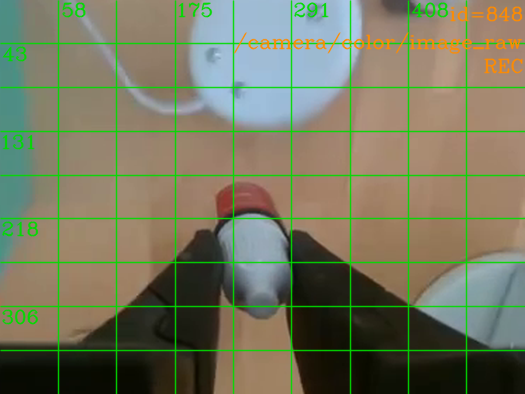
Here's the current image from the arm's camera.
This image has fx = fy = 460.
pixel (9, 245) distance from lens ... 8.1 in
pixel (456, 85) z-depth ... 8.9 in
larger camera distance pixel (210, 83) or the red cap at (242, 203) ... pixel (210, 83)
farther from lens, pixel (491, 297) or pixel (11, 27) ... pixel (491, 297)
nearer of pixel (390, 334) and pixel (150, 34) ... pixel (390, 334)
